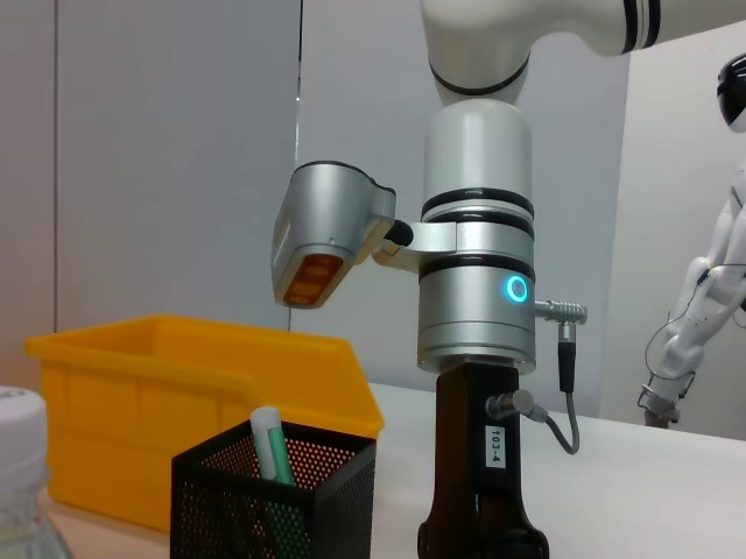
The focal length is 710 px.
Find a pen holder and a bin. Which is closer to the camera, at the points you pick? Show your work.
Pen holder: pixel (231, 512), depth ≈ 30.8 cm
Bin: pixel (135, 390), depth ≈ 46.3 cm
Comparison: 30.8 < 46.3
Closer: pen holder
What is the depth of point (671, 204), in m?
2.469
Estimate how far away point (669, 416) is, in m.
1.940
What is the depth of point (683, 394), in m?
1.888
